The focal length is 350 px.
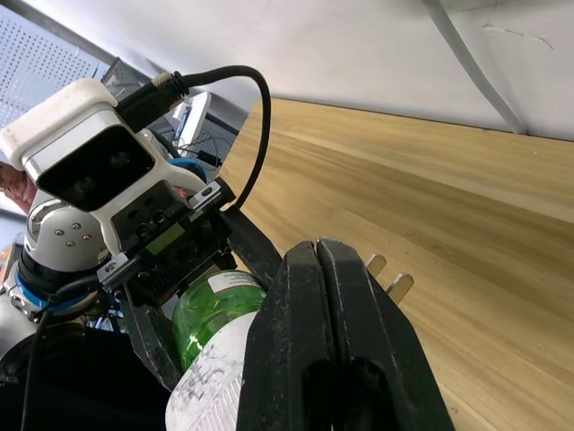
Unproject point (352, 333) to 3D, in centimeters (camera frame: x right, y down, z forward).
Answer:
(1.1, 2.1, 6.2)

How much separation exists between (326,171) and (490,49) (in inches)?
9.47

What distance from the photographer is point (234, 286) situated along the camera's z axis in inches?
5.49

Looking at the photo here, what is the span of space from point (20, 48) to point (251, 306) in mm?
1466

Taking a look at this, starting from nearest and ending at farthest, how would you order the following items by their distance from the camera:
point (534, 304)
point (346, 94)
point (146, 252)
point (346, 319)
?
point (346, 319) → point (146, 252) → point (534, 304) → point (346, 94)

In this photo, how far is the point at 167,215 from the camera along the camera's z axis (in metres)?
0.165

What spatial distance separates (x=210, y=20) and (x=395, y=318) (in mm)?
442

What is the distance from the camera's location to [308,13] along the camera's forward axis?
0.282m

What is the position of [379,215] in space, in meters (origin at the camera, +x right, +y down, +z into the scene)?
(0.091, -0.001, 0.351)

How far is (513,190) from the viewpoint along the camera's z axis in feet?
0.863

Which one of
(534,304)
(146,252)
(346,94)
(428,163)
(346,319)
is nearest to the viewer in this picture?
(346,319)

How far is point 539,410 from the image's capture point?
21.1 cm

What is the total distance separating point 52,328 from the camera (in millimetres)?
299

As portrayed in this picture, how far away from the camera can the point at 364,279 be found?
0.243ft

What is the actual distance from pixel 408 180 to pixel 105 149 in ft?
0.902

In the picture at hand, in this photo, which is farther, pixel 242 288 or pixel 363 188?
pixel 363 188

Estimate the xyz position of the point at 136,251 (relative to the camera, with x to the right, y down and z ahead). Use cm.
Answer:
(-7.1, 1.7, 16.4)

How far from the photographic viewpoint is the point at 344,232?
37.7 cm

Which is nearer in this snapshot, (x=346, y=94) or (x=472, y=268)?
(x=472, y=268)

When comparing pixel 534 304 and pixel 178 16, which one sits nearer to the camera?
pixel 534 304

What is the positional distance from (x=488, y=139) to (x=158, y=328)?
0.941 ft

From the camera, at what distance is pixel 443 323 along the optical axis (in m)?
0.270

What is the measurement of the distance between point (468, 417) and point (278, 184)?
346 millimetres
